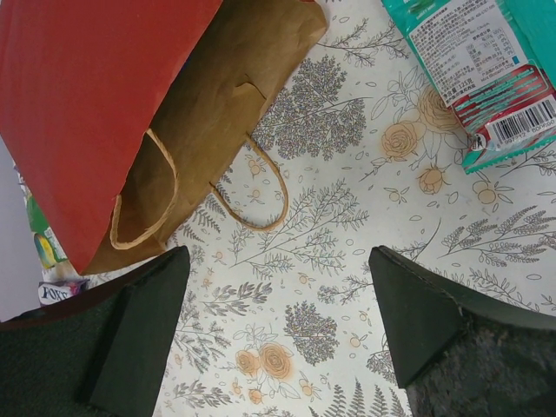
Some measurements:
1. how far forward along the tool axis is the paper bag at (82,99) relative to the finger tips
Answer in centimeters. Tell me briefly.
16 cm ahead.
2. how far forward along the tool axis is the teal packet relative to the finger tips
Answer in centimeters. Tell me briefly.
13 cm ahead.
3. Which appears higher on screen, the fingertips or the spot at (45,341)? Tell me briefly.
In the image, the fingertips appear higher than the spot at (45,341).
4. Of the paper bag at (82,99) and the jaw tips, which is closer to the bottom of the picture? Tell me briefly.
The jaw tips are nearer the bottom of the picture than the paper bag at (82,99).
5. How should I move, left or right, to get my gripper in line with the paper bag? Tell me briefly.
I'm going with left.
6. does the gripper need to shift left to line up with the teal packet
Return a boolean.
False
